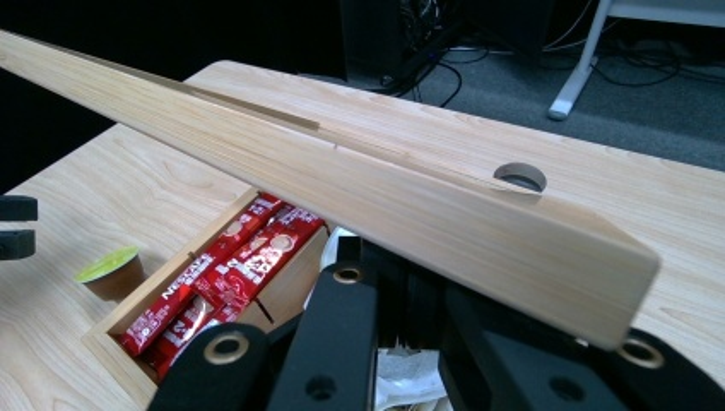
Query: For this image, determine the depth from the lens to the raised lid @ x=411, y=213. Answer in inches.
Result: Around 2.6 in.
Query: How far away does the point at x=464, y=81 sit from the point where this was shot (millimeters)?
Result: Around 1667 mm.
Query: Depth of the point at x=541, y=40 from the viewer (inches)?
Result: Around 55.8 in.
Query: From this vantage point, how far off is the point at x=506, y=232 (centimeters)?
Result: Around 5.8 cm.
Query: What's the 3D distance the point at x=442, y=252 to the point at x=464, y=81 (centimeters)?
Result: Around 176.2 cm.
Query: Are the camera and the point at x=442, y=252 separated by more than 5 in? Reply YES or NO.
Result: NO.
